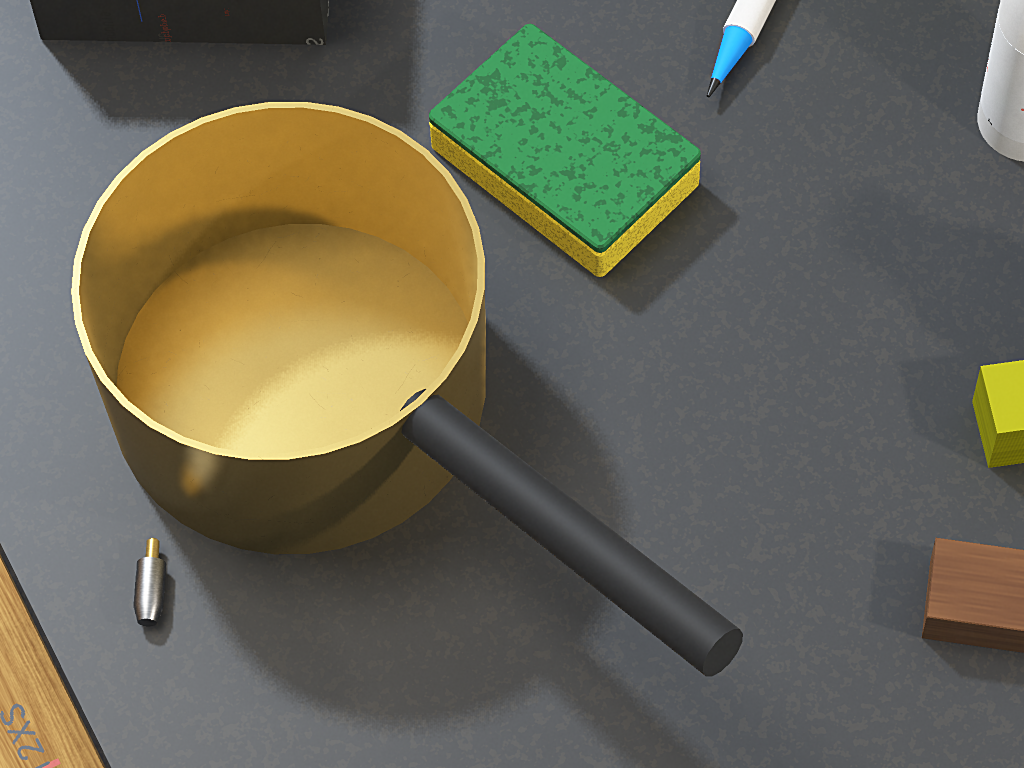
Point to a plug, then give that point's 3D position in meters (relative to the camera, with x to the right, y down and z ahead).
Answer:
(149, 585), at (-0.152, 0.084, 1.267)

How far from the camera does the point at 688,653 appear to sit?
113.3 centimetres

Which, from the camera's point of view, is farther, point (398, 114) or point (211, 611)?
point (398, 114)

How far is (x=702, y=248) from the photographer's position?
53.21 inches

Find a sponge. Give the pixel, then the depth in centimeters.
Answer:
[565,149], 134.5 centimeters

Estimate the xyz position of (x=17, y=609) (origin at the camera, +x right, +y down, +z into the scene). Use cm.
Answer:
(-32.2, 14.7, 196.5)

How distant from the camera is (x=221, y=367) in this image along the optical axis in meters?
1.324

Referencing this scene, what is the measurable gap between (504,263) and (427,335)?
0.169ft

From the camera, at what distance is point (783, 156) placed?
1373mm

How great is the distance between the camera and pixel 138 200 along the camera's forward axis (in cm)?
128.5

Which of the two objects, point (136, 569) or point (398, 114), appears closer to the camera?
point (136, 569)

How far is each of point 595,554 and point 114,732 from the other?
23.0cm

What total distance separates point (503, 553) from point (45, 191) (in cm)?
27.8

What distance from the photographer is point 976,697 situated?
1.248 meters

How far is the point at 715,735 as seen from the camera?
124.3 centimetres

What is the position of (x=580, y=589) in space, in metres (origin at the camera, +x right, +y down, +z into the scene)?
(0.029, 0.087, 1.275)

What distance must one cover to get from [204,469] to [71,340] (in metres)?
0.146

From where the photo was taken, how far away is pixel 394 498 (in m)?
1.266
